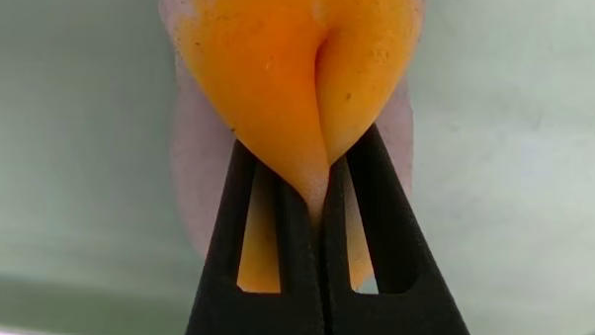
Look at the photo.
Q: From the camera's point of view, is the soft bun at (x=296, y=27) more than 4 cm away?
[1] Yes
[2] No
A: [1]
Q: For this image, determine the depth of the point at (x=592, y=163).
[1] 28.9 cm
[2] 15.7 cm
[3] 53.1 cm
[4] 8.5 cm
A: [2]
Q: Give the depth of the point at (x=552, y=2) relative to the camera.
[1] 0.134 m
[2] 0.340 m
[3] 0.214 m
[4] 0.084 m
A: [1]
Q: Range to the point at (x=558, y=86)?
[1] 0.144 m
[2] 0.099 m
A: [1]
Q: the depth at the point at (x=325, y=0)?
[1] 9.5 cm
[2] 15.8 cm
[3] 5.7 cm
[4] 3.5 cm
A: [1]
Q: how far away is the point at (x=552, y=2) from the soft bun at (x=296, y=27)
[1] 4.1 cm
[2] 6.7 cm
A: [2]
